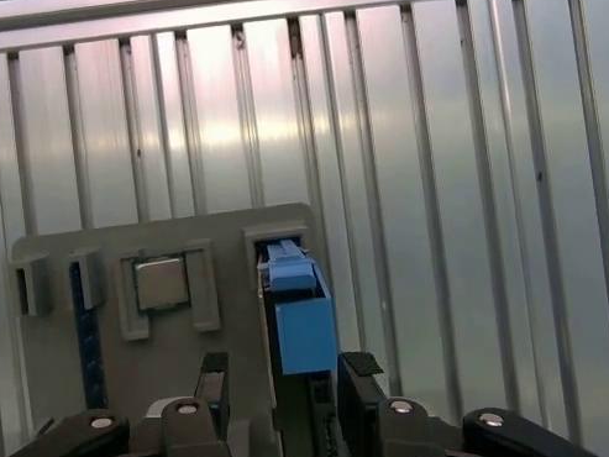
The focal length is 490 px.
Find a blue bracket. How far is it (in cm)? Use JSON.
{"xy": [299, 290], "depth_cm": 18.2}
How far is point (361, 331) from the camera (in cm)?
34.0
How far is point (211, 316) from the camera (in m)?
0.322
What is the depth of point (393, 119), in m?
0.344
